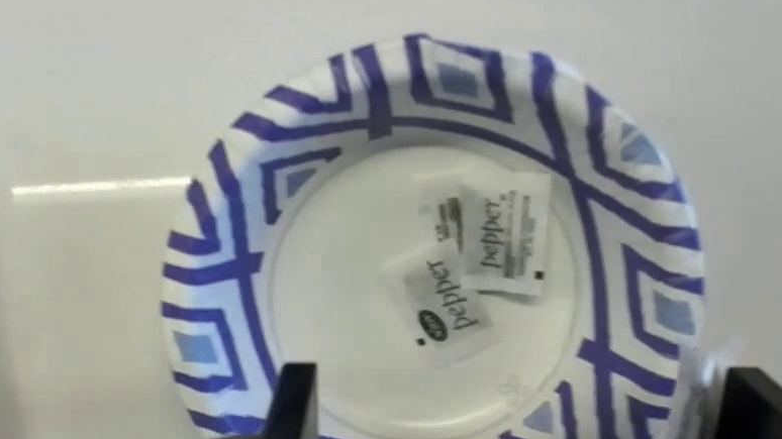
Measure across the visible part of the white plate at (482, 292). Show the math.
True size ≈ 14.2 cm
Opposite edges: (206, 164), (674, 382)
Apparent size = √((674 − 206)² + (382 − 164)²) = 516 px
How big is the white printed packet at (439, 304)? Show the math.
True size ≈ 3.9 cm
Opposite edges: (413, 251), (466, 358)
Apparent size = √((466 − 413)² + (358 − 251)²) = 119 px
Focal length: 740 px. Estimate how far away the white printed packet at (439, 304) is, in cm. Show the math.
Distance = focal length × true size / apparent size = 740 × 3.9 / 119 = 24.3 cm
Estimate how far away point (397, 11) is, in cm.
21.4
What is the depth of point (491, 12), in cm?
21.5
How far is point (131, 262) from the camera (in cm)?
23.4
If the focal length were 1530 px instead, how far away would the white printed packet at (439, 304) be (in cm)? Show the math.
Distance = focal length × true size / apparent size = 1530 × 3.9 / 119 = 50.1 cm
